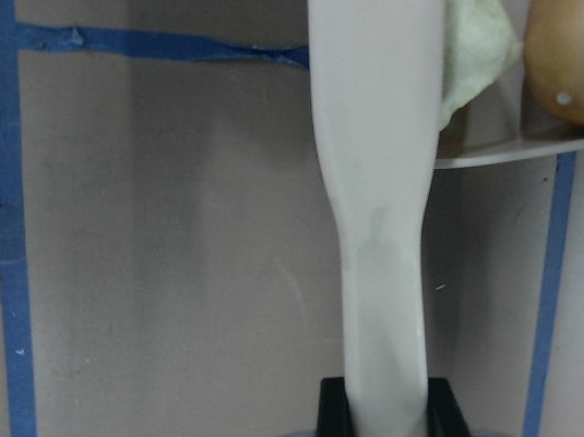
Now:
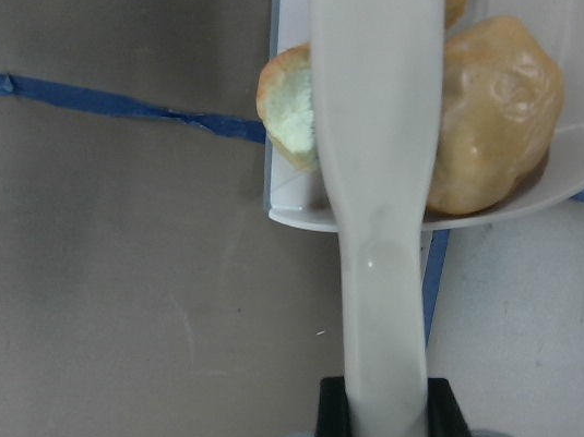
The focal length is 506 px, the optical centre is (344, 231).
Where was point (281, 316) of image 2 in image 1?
hidden
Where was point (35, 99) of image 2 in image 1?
[107, 52]
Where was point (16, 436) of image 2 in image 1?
[131, 427]
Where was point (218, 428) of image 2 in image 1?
hidden
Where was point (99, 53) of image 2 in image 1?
out of view
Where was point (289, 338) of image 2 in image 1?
hidden
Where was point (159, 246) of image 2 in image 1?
[258, 206]
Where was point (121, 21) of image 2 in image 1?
out of view
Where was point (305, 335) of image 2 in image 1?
hidden
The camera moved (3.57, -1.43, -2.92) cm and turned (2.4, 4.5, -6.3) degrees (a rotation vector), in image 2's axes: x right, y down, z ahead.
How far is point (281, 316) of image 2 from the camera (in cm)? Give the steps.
In image 1: hidden, so can't triangulate
Depth by eye ≈ 26.4 cm
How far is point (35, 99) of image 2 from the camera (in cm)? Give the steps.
In image 1: (107, 52)
Lens distortion: small
Corrected for the turn = (107, 52) rotated by (-2.4, -4.5, 6.3) degrees = (82, 41)
Disparity in y = 41 − 99 = -58 px
Pixels from centre = 41 − 231 = -190 px
Depth = (focal length × move down − pixels from centre × move ahead) ÷ disparity = (506 × (-1.43) − (-190) × (-2.92)) ÷ (-58) = (-723.58 − 554.8) ÷ (-58) = -1278.38 ÷ (-58) = 22.0 cm
